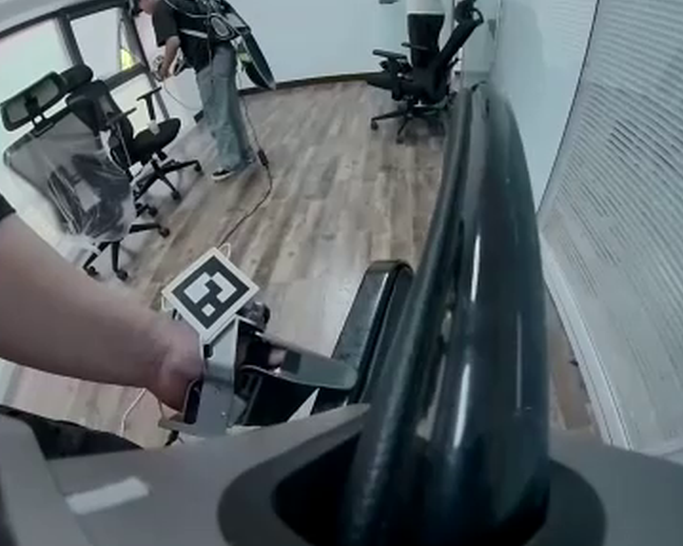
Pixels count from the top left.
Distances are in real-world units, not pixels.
Operator: how far apart the point at (292, 96) and the point at (594, 250)
Answer in a sentence.
Robot: In the real scene, the point at (292, 96) and the point at (594, 250) are separated by 14ft, point to point.
Operator: Okay, the point at (292, 96) versus the point at (594, 250): which one's closer to the camera? Answer in a sentence.
Robot: Of the point at (292, 96) and the point at (594, 250), the one in front from the camera's view is the point at (594, 250).
Operator: What's the as-the-crow-flies distance from the point at (478, 39) to the point at (210, 215)? Answer in a sentence.
Robot: distance from the point at (478, 39) to the point at (210, 215) is roughly 9ft
Operator: Determine whether the point at (210, 215) or the point at (181, 107) is closer to the camera. Answer in a sentence.
Robot: Between the point at (181, 107) and the point at (210, 215), the nearer to the camera turns out to be the point at (210, 215).
